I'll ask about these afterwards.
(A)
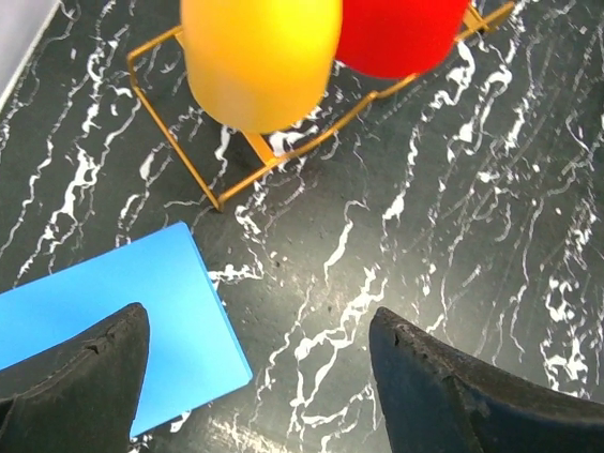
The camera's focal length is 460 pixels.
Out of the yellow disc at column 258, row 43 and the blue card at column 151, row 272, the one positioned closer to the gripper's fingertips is the yellow disc.
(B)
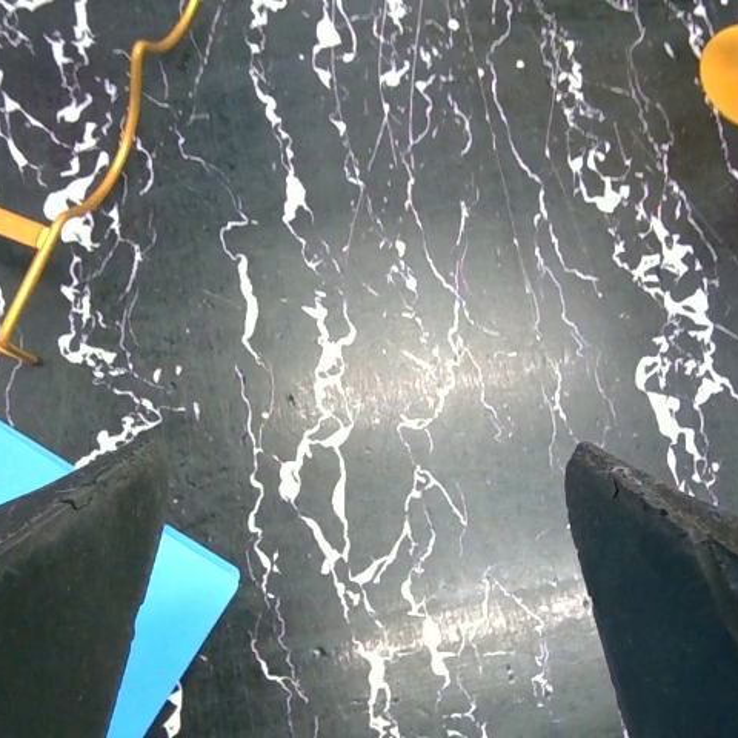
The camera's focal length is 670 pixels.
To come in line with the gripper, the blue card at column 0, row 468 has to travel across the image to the right.
